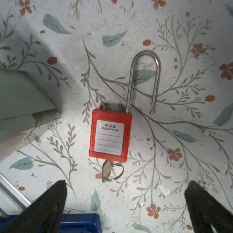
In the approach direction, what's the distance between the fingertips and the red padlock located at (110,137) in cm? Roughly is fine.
The along-axis distance from the fingertips to the red padlock located at (110,137) works out to 4 cm.
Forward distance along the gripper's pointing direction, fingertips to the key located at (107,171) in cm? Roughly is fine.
The gripper's remaining advance to be level with the key located at (107,171) is 5 cm.
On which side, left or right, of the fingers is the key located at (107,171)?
In this image, the key located at (107,171) sits on the gripper's left.
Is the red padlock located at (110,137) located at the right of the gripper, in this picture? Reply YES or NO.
NO.
